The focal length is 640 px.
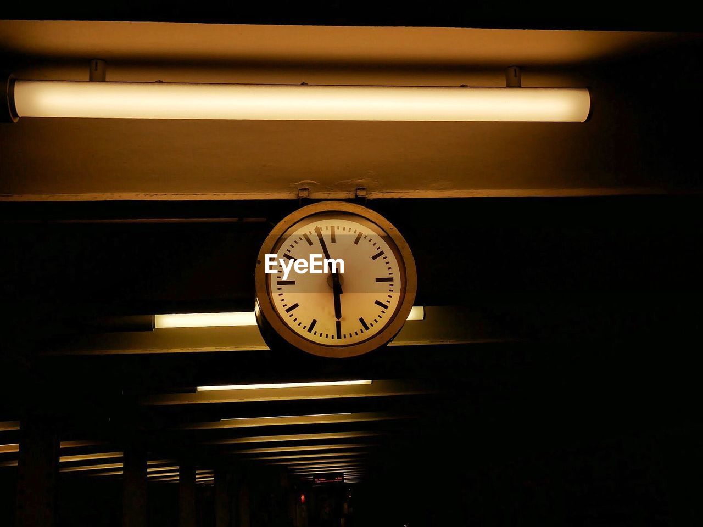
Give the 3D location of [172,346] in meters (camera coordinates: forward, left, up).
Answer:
(5.54, 1.56, -0.72)

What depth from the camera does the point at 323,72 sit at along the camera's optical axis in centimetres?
295

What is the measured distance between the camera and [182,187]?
319 centimetres

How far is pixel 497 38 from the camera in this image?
9.32ft

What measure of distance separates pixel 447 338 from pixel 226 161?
293cm

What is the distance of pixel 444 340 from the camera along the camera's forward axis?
5.45 meters

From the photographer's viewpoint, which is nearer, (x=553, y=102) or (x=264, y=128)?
(x=553, y=102)

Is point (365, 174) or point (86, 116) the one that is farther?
point (365, 174)

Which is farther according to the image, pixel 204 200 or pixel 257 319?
pixel 204 200

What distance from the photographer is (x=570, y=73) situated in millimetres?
3082

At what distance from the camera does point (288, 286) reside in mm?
2656

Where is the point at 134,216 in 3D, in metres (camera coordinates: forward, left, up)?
(3.32, 1.13, 0.24)

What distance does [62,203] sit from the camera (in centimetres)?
311

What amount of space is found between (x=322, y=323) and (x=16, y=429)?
27.4 feet

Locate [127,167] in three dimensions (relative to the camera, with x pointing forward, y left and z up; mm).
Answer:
(3150, 1108, 475)

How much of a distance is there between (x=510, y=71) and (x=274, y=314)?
5.18 feet

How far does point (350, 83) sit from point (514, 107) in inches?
30.3

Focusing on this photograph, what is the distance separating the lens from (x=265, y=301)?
2.59 metres

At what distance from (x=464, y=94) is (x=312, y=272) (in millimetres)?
960

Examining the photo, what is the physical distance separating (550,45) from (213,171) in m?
1.71

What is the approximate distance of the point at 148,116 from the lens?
2.49 m
